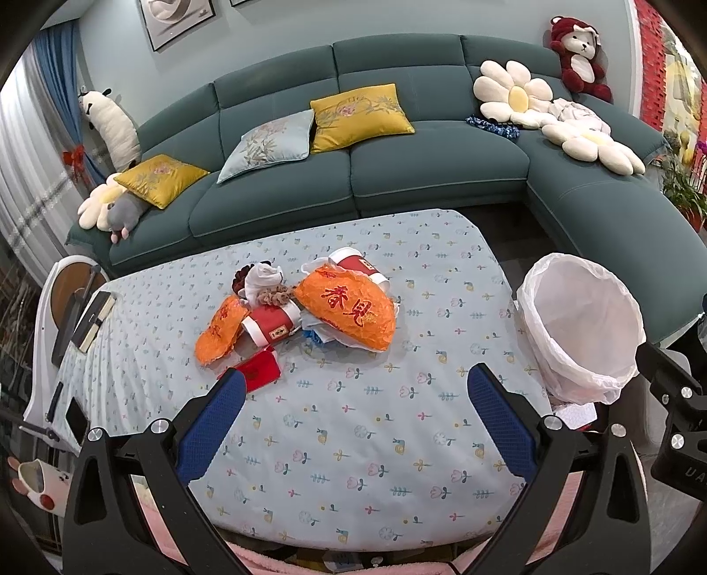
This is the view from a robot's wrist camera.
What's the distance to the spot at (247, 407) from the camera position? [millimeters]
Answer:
348 millimeters
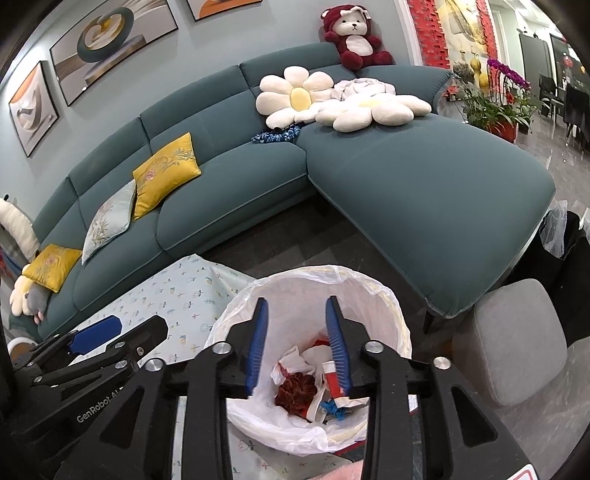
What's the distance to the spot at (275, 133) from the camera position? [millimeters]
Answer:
1041 millimeters
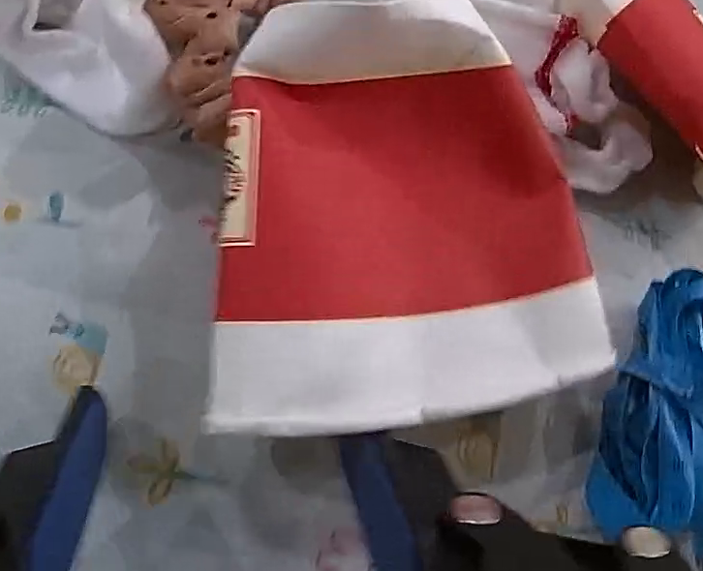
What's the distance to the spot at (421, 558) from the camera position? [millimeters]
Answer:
77 millimeters
